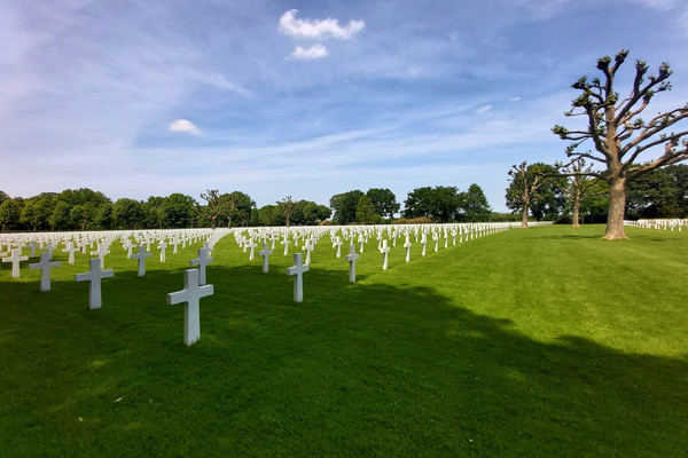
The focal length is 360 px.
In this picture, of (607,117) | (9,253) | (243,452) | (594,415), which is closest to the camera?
(243,452)

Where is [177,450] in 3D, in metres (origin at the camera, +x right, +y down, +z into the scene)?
(-1.17, 1.56, 2.50)

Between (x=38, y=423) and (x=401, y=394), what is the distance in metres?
2.99

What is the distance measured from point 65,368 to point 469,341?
4.70 metres

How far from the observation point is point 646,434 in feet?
8.94

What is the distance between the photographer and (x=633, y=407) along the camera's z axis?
10.2ft

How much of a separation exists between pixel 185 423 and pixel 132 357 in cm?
173

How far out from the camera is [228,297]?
7.22m

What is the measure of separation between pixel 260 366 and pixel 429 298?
4.14 meters

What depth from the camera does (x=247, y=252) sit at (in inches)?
666

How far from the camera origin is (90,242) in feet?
73.6

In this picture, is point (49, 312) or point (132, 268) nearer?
point (49, 312)

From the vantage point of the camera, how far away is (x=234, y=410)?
9.87ft

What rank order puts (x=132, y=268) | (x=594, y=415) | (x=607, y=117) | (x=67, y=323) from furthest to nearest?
(x=607, y=117), (x=132, y=268), (x=67, y=323), (x=594, y=415)

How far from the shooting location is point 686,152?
18438mm

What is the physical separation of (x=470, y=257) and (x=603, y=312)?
7745 millimetres

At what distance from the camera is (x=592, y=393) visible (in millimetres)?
3359

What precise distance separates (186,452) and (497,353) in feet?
11.3

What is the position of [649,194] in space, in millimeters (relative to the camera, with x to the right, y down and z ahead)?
(54054, -6186, 62938)

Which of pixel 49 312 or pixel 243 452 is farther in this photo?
pixel 49 312

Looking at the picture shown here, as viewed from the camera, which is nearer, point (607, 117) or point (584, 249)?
point (584, 249)

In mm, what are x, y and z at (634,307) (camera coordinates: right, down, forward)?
(5093, 1376, 6234)

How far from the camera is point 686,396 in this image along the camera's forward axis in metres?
3.32
